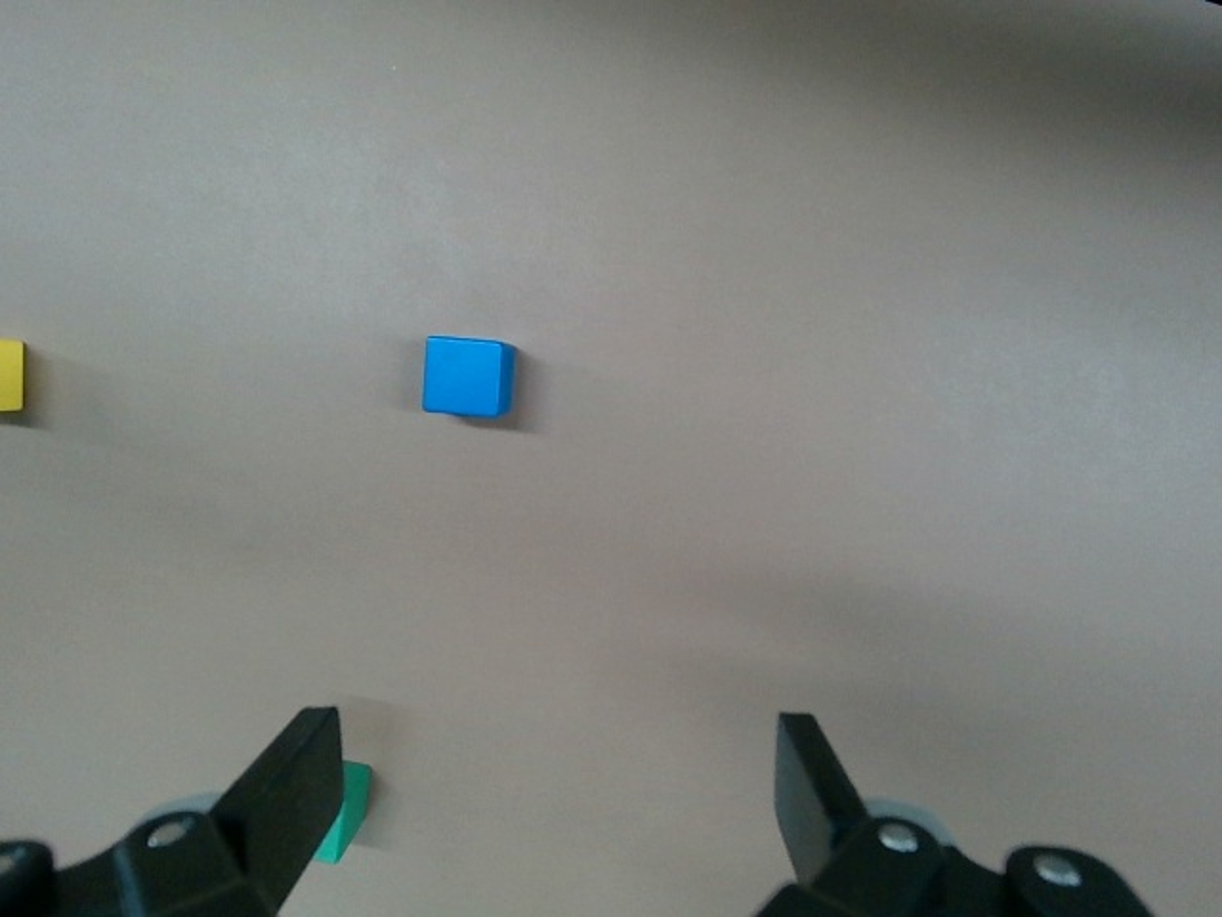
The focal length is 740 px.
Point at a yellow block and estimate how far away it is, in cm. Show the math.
Location: (10, 348)
Endpoints: (12, 341), (12, 409)
Apparent size = 409 - 341 = 68 px
Real size: about 4.9 cm
Depth = focal length * real size / apparent size = 740 * 4.9 / 68 = 53.3 cm
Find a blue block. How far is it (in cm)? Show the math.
Location: (468, 371)
Endpoints: (424, 374), (511, 380)
Apparent size = sqrt((511 - 424)^2 + (380 - 374)^2) = 87 px
Real size: about 5.6 cm
Depth = focal length * real size / apparent size = 740 * 5.6 / 87 = 47.6 cm
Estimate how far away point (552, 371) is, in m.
0.519
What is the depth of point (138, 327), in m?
0.522
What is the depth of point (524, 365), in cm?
51.9
